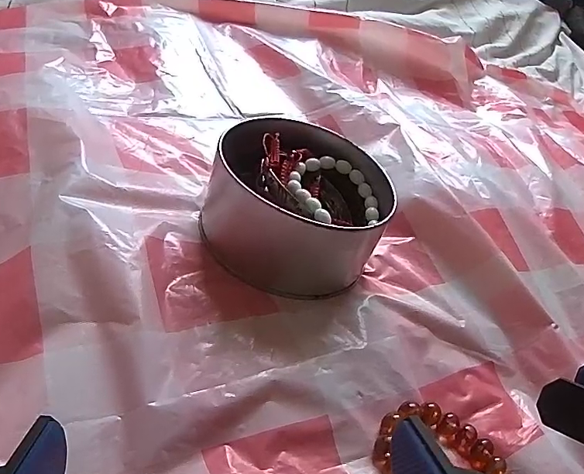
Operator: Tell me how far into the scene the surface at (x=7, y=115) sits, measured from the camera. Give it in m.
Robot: 0.249
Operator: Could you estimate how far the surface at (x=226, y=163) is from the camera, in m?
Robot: 0.244
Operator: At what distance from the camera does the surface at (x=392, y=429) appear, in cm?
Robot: 19.9
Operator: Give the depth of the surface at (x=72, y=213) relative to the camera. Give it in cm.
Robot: 21.9
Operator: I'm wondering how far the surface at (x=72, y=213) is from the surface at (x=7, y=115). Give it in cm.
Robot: 9.6
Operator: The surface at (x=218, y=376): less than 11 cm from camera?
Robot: no
